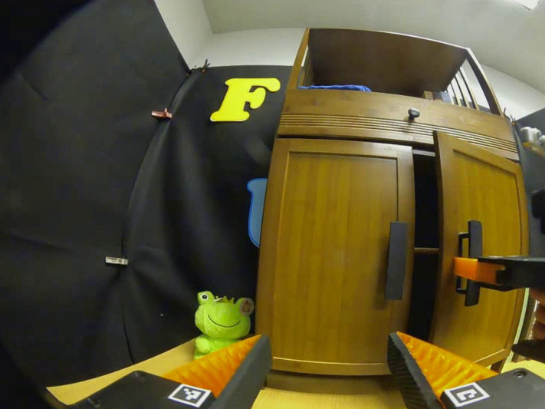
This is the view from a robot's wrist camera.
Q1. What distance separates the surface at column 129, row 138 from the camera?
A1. I'd say 83.2 cm.

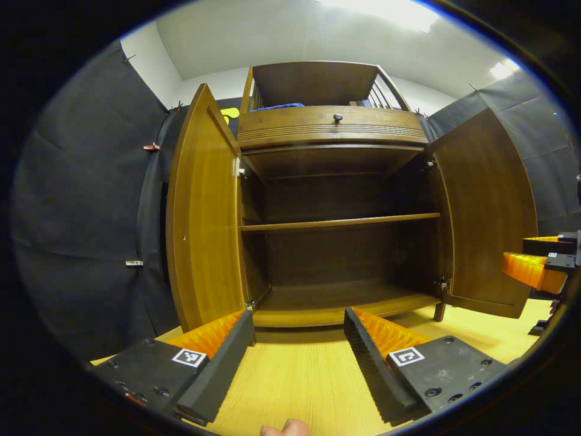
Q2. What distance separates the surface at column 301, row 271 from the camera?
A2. I'd say 79.1 cm.

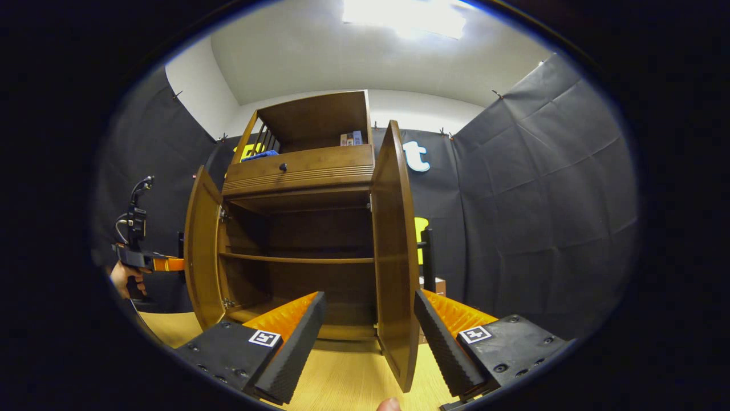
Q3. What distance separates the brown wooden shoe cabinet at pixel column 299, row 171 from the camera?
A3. I'd say 55.1 cm.

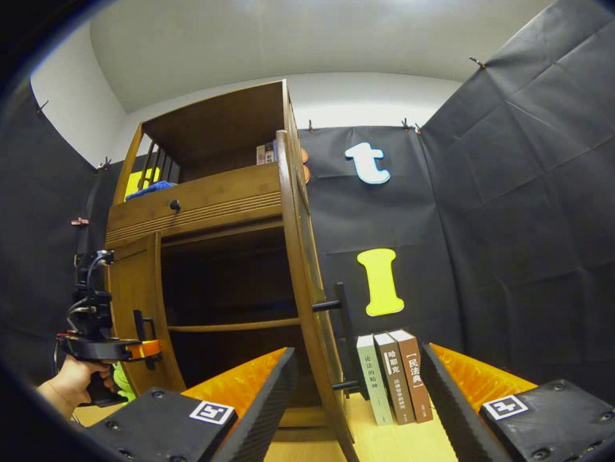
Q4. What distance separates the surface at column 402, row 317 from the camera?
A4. I'd say 100.5 cm.

